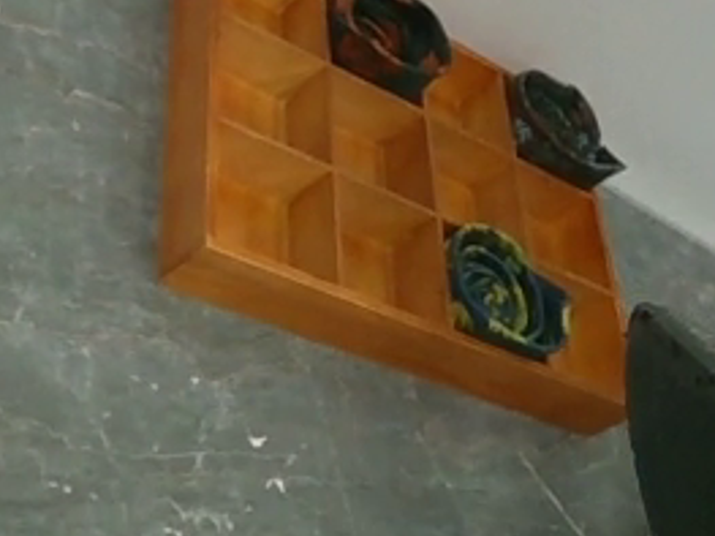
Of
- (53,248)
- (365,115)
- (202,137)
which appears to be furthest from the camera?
(365,115)

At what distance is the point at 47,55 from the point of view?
648 millimetres

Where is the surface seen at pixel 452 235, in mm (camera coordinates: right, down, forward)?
(58, -21, 729)

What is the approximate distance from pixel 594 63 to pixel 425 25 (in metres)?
0.185

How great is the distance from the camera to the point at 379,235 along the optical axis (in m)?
0.742

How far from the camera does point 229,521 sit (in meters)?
0.586

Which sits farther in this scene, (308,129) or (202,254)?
(308,129)

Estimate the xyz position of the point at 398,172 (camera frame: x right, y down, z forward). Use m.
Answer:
(0.026, -0.064, 0.782)

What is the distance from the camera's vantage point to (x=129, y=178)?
2.119 feet

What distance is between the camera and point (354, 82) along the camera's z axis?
0.754 meters

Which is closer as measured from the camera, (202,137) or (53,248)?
(53,248)

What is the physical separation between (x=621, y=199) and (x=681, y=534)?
0.899 m

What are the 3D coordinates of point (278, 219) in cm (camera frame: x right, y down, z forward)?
(-4.8, -3.0, 70.2)

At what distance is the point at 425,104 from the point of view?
794 millimetres

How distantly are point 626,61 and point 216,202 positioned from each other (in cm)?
39.9

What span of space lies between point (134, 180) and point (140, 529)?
0.197 metres

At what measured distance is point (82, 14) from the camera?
0.680 m

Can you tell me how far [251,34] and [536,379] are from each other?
277 millimetres

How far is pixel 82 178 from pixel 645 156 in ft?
1.799

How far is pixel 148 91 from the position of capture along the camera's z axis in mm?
685

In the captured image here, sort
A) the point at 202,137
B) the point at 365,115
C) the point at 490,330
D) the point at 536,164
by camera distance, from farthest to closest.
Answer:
the point at 536,164 → the point at 365,115 → the point at 490,330 → the point at 202,137

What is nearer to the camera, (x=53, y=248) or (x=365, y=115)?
(x=53, y=248)

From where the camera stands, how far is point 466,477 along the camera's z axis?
28.20 inches
